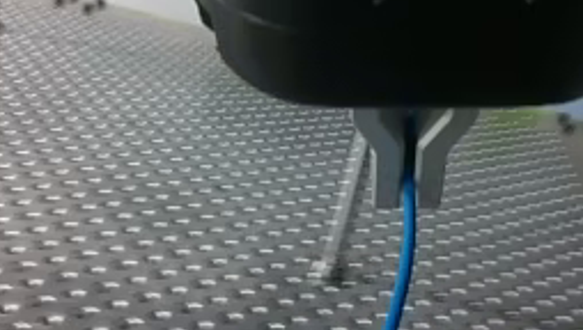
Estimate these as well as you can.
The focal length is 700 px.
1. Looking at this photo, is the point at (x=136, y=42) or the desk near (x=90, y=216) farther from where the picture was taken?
The point at (x=136, y=42).
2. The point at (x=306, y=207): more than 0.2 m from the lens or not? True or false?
True.
